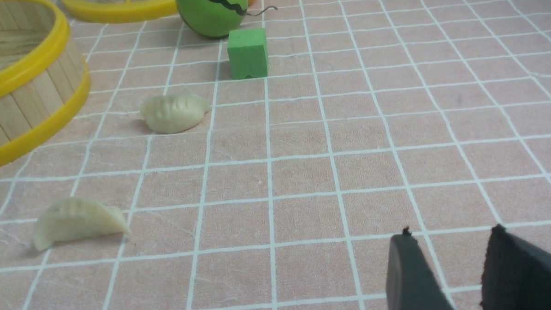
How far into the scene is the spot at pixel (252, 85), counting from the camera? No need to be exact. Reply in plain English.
Depth: 16 in.
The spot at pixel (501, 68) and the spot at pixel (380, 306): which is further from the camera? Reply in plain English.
The spot at pixel (501, 68), it's more distant.
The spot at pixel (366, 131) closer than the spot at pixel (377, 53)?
Yes.
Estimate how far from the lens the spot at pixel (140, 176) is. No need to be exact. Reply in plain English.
Around 13 in.
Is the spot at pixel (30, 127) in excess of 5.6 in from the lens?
Yes.
